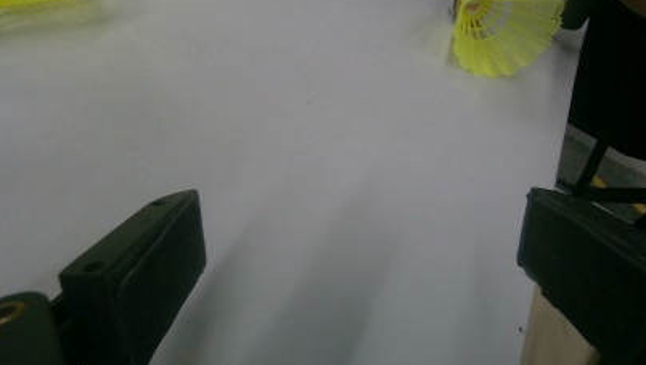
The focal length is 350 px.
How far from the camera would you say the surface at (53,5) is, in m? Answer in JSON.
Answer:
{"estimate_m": 0.171}
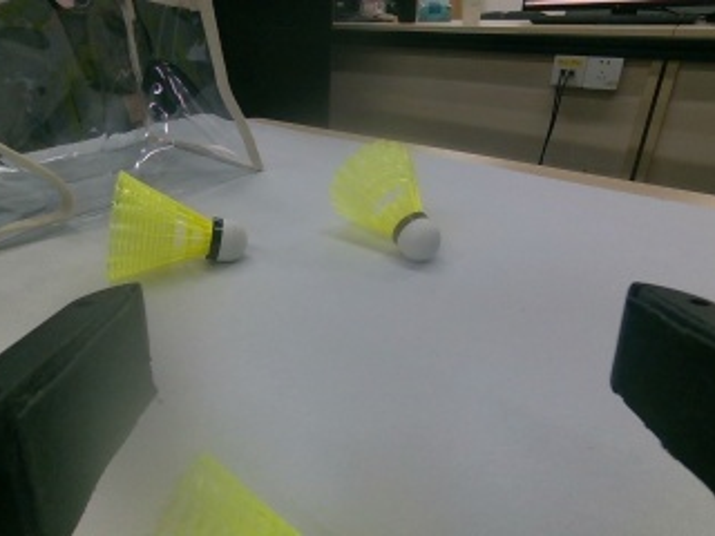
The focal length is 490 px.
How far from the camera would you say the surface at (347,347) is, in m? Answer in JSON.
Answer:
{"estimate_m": 0.229}
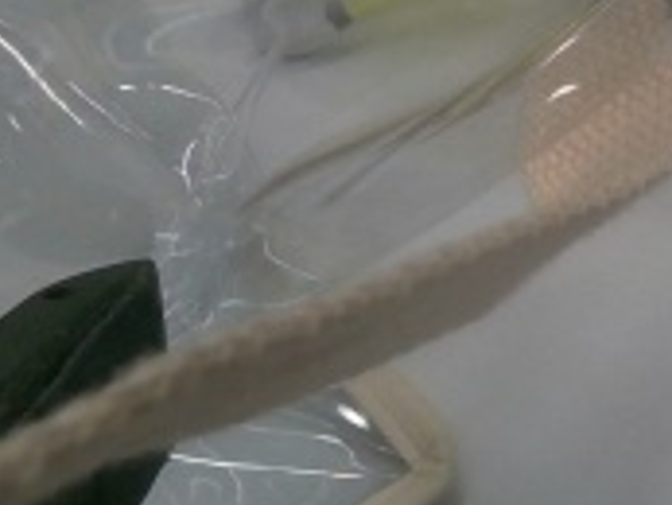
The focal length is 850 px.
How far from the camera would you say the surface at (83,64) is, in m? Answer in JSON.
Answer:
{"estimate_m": 0.265}
